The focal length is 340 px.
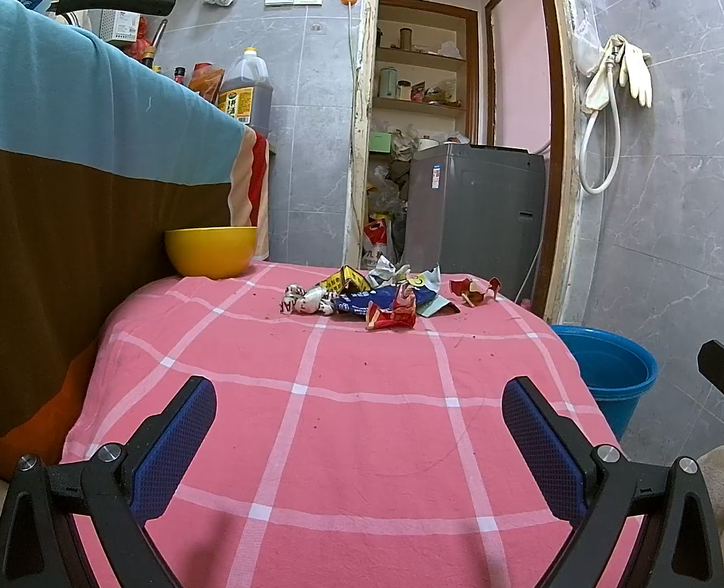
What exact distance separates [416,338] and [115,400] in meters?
0.248

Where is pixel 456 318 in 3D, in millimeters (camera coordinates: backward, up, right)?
(-370, -27, 106)

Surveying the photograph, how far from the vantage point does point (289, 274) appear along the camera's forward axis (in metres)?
0.487

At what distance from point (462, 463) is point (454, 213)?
4.048 ft

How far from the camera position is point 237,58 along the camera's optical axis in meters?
0.751

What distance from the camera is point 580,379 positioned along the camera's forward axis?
261mm

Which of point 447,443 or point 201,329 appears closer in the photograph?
point 447,443

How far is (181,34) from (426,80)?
1.749 metres

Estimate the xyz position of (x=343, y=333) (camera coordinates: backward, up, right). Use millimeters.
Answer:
(-305, -35, -17)

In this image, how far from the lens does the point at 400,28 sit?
183.6 centimetres

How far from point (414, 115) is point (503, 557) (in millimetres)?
2357

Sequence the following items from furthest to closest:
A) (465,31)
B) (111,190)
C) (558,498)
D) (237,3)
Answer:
(465,31)
(237,3)
(111,190)
(558,498)

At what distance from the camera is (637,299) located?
77.1cm

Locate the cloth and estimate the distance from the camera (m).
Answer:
[354, 424], 0.197 m

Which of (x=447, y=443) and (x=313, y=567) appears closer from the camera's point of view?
(x=313, y=567)

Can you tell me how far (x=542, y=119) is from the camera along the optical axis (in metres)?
1.293

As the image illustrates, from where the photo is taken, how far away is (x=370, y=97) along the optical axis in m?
0.838

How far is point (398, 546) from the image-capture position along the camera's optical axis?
0.391 feet
